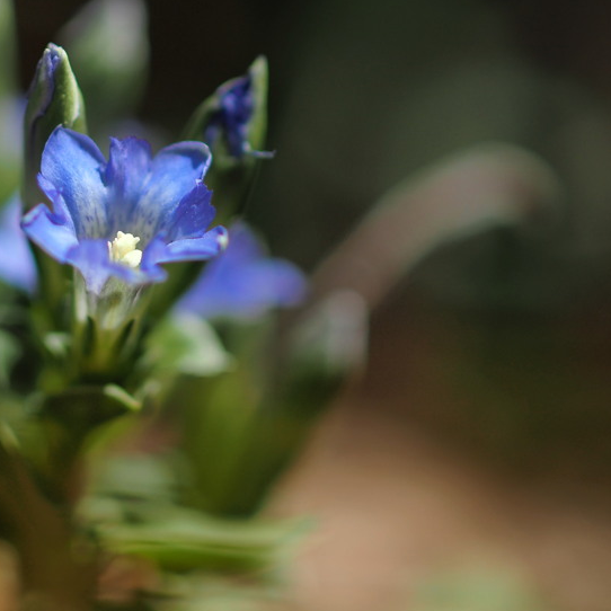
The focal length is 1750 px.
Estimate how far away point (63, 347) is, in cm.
12.9
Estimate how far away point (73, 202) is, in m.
0.121
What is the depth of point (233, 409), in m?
0.157
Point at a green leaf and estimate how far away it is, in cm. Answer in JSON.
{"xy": [202, 542], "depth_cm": 14.1}
